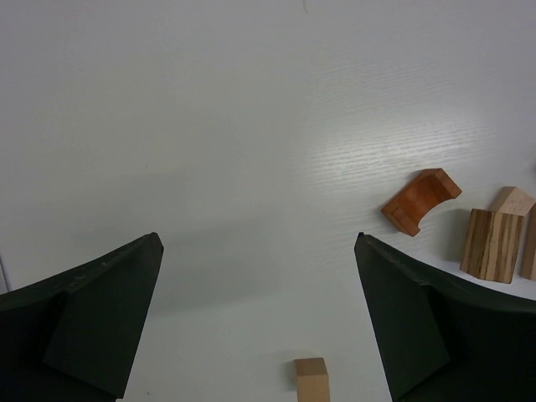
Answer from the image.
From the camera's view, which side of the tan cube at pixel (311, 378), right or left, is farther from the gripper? Right
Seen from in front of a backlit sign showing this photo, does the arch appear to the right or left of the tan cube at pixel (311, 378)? Right
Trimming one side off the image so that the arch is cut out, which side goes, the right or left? Right
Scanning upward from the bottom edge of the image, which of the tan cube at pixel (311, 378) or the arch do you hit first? The tan cube
